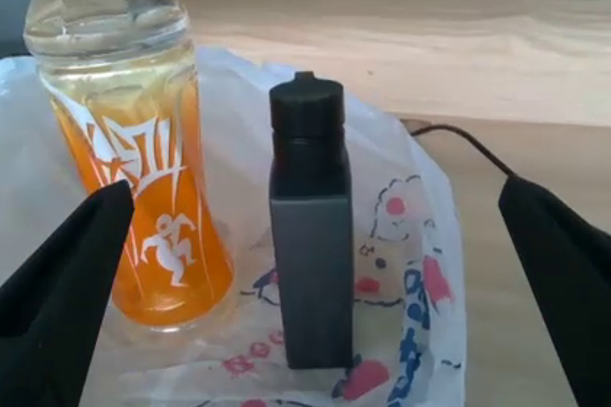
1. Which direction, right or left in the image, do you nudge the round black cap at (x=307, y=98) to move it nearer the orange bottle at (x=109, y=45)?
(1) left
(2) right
(1)
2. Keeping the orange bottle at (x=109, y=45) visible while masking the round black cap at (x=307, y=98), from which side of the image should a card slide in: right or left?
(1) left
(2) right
(2)
